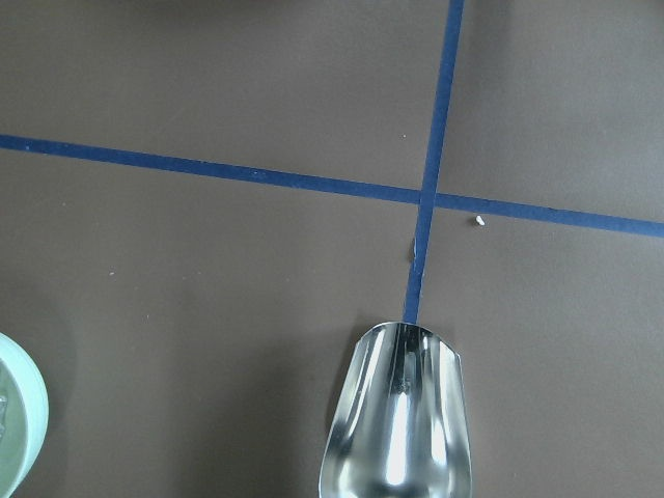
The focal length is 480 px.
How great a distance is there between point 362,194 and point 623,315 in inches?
7.96

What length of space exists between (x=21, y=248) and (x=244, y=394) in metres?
0.192

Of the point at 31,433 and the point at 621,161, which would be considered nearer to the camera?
the point at 31,433

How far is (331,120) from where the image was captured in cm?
33.9

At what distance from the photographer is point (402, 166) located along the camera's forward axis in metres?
0.338

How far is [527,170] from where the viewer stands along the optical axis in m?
0.337

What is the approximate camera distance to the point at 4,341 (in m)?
0.317

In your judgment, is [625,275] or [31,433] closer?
[31,433]

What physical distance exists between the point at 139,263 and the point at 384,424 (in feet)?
0.671

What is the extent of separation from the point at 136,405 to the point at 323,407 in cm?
13.4

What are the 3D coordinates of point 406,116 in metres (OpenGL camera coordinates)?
(0.051, 0.092, -0.338)

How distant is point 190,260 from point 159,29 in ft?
0.545

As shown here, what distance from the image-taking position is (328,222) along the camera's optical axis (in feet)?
1.116

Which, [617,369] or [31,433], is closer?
[31,433]

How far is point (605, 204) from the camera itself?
33.6 cm

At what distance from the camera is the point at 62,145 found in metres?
0.343

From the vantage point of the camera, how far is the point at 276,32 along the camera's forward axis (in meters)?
0.339

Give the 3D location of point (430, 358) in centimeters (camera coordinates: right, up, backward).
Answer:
(6.6, -7.6, -32.8)

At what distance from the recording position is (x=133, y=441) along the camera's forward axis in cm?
34.5

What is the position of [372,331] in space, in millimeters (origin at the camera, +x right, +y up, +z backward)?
(28, -59, -334)

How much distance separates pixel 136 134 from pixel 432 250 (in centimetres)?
22.6
